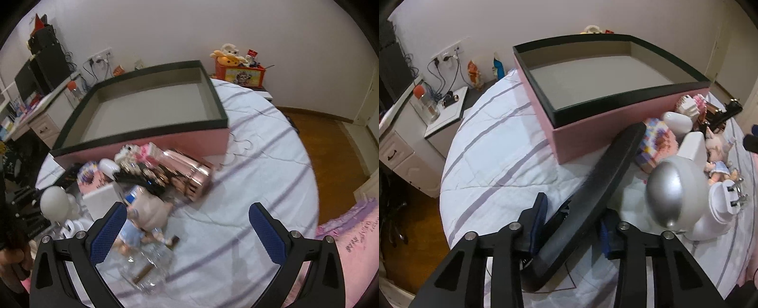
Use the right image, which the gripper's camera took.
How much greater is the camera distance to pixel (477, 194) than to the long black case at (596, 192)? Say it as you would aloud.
Thirty millimetres
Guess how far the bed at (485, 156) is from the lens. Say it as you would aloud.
One hundred forty-six millimetres
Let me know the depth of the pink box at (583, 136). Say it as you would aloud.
One hundred twenty-three millimetres
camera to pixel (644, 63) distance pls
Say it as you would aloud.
Two hundred seventy-eight millimetres
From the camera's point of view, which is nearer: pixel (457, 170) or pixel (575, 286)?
Pixel (575, 286)
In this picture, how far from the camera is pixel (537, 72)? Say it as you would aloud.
Two hundred forty-five millimetres
